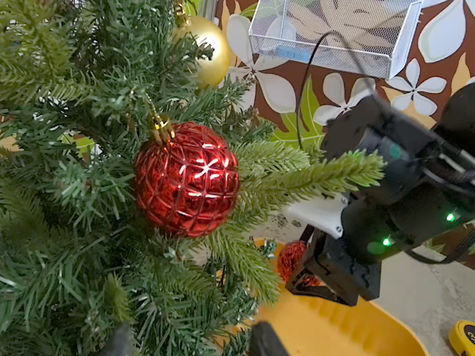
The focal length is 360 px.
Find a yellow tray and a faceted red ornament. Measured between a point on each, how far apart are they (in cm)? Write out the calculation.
Yellow tray: at (341, 342), depth ≈ 46.3 cm
Faceted red ornament: at (185, 172), depth ≈ 16.2 cm
Offset in the image plane ≈ 30.4 cm
Depth offset = 46.3 − 16.2 = 30.1 cm
Straight-line distance = √(offset in the image plane² + depth offset²) = √(30.4² + 30.1²) = 42.8 cm
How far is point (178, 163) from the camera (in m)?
0.16
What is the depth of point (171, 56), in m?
0.22
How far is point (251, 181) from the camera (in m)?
0.21
